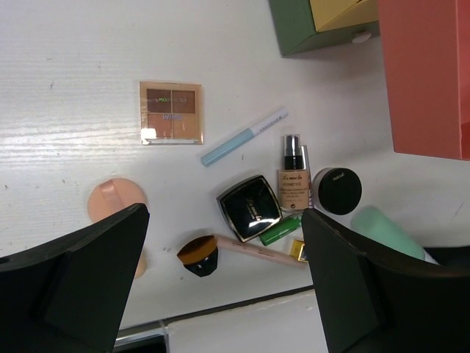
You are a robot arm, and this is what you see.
How is the square black compact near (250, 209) positioned relative to the camera? Give its x, y, z in centimeters, where the axes are x right, y down, z forward.
Answer: (1.9, 3.6, 34.3)
How many centimeters is the foundation bottle from the camera along each axis? The axes are x right, y down, z forward; give signed x, y, z.
Answer: (7.1, 1.2, 34.4)
What is the camera-relative position of the green tube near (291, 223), in centimeters, with the axes x right, y down, z forward?
Answer: (7.1, 5.6, 36.4)
